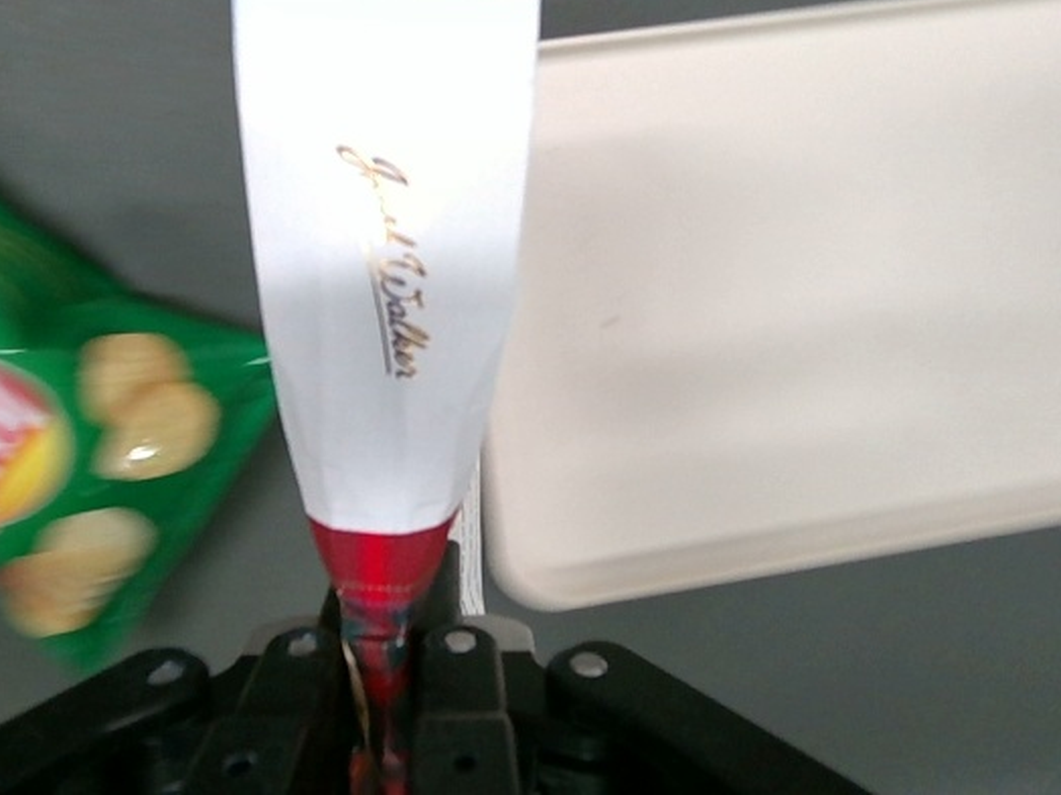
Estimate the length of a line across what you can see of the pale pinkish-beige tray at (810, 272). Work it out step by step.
Physical size ≈ 25.8 cm
Edge pixels: (758, 16), (829, 563)
Size in the image = √((829 − 758)² + (563 − 16)²) = 552 px
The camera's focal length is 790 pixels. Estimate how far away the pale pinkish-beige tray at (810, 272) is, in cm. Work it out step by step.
Distance = focal length × physical size / size in the image = 790 × 25.8 / 552 = 36.9 cm
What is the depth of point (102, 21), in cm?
31.2
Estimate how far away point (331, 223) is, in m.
0.11
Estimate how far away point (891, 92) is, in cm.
34.0
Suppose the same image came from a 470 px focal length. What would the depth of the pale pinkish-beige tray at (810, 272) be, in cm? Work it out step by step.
Distance = focal length × physical size / size in the image = 470 × 25.8 / 552 = 22.0 cm
